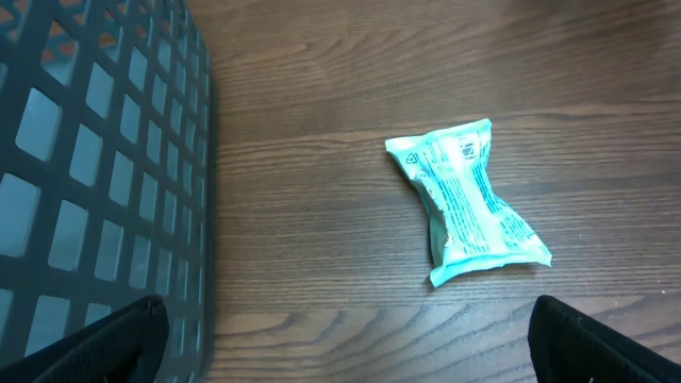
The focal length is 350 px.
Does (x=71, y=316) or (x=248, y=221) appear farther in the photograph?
(x=248, y=221)

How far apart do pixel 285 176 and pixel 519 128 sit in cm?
21.3

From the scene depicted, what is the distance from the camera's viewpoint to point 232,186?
0.323 metres

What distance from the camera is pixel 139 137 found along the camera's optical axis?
188mm

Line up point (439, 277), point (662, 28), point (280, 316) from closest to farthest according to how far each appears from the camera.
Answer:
point (439, 277)
point (280, 316)
point (662, 28)

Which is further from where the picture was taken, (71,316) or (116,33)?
(116,33)

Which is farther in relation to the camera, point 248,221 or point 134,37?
point 248,221

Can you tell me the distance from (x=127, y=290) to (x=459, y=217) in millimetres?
203

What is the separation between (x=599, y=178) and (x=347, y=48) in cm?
26.4

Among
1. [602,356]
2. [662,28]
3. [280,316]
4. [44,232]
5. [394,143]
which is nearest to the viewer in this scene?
[602,356]

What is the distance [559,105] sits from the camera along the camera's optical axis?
1.000 ft

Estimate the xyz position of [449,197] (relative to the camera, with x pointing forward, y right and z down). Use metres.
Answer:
(0.253, 0.078, 0.004)

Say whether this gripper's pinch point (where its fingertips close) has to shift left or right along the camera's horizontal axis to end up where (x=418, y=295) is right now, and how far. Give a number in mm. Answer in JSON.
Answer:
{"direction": "right", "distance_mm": 59}

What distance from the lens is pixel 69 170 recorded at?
0.454 feet

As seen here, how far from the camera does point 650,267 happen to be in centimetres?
24.4

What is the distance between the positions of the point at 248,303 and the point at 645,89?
38.5 centimetres

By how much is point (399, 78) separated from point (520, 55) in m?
0.118

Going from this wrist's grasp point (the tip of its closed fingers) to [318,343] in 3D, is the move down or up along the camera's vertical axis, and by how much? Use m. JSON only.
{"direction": "down", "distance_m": 0.079}

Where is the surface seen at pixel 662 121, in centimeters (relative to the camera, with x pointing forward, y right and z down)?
(28.4, 26.6, -5.9)

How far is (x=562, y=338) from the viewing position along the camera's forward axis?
0.074 metres

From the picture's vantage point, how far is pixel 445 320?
9.87 inches

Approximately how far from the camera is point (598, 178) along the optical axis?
0.899 ft

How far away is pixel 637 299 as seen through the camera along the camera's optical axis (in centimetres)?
23.7

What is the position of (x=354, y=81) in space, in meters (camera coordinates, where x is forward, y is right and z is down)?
(0.351, 0.013, -0.113)

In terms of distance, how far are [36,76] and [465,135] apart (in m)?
0.261

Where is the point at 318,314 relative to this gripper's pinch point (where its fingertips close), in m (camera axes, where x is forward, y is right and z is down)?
(0.171, -0.017, 0.060)

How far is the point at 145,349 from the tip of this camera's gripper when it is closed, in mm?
47
